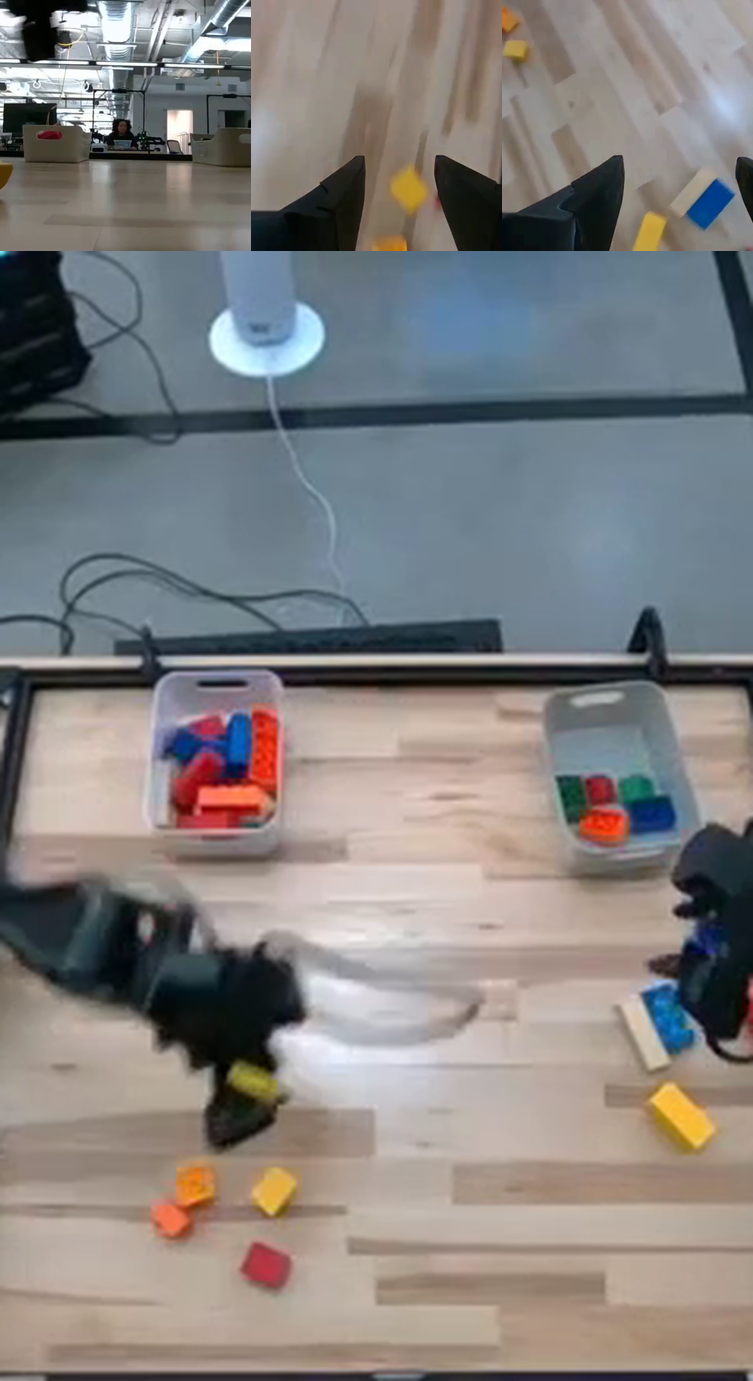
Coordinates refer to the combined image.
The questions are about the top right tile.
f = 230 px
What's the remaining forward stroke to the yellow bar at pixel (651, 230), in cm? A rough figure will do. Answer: 14
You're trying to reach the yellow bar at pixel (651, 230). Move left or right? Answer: left
